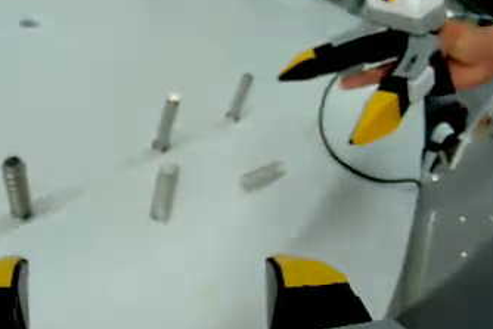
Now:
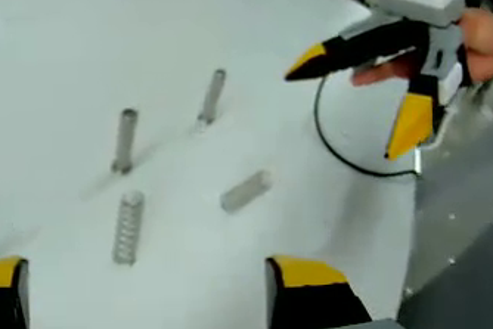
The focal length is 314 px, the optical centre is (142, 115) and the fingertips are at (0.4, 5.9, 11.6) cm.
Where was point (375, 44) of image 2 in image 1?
[362, 52]
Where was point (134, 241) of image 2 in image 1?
[169, 204]
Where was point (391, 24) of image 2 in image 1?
[377, 33]
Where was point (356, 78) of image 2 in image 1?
[344, 83]
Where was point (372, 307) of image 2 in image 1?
[371, 306]
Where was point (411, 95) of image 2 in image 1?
[379, 92]
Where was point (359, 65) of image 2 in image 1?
[345, 70]
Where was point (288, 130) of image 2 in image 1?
[299, 132]
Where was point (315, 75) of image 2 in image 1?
[305, 77]
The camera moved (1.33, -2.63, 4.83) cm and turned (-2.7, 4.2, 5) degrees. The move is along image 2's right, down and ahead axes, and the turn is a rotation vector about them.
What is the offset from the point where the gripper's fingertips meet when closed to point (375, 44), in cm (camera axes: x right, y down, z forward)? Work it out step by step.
In image 1: (362, 52)
Lens distortion: too large to triangulate
Depth ~ 21.7 cm
Right of the camera ~ 20.6 cm
Down from the camera ~ -6.2 cm
From the fingertips = (right, down, depth) - fingertips = (20.6, -6.2, 21.7) - (0.4, 5.9, 11.6) = (20.2, -12.1, 10.1) cm
Would the fingertips close on that exact spot? no
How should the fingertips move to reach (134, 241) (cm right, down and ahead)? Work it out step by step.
In image 1: (169, 204)
Lens distortion: too large to triangulate
Depth ~ 20.0 cm
Right of the camera ~ -0.5 cm
Down from the camera ~ 8.6 cm
From the fingertips = (right, down, depth) - fingertips = (-0.5, 8.6, 20.0) - (0.4, 5.9, 11.6) = (-0.9, 2.7, 8.4) cm
Would the fingertips close on that exact spot? no
